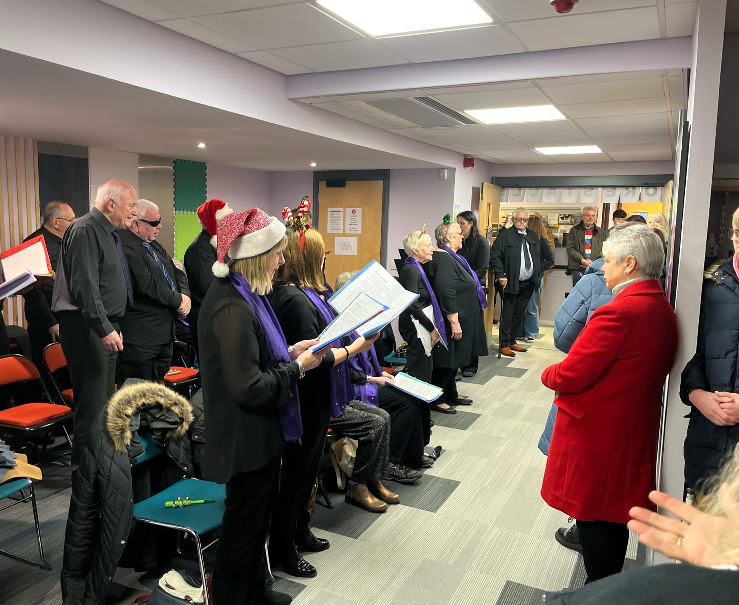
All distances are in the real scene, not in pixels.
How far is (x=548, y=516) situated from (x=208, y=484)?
1863 mm

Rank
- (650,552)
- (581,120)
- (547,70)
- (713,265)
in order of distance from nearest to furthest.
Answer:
(713,265)
(650,552)
(547,70)
(581,120)

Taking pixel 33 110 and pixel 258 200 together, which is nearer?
pixel 33 110

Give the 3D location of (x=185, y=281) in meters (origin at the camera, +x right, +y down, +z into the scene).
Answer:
(-1.37, -0.15, 4.34)

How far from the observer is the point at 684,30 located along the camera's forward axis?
9.84 ft

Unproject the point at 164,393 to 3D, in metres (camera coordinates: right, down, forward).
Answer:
(-0.81, 0.36, 2.29)

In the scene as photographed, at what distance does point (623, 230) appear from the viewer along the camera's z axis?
213 centimetres

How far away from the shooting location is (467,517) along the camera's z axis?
10.4ft

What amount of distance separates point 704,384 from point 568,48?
2.17m

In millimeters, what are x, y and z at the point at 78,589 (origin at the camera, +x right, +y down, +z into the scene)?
(-1091, 1076, 2183)

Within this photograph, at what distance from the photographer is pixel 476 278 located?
5.12 m

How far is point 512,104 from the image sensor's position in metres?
4.36

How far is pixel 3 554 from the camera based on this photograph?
8.56ft

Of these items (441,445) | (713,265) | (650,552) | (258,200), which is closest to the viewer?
(713,265)

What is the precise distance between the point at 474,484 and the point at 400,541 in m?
0.85

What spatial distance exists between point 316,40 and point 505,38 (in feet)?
3.35

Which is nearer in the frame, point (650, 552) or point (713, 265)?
point (713, 265)

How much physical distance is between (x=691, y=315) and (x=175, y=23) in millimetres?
2796

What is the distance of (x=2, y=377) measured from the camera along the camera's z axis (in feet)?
11.0

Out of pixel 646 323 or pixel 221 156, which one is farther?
pixel 221 156

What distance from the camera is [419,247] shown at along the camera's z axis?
444 cm

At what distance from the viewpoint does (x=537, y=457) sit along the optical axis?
4.03m

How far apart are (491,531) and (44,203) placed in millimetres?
5006
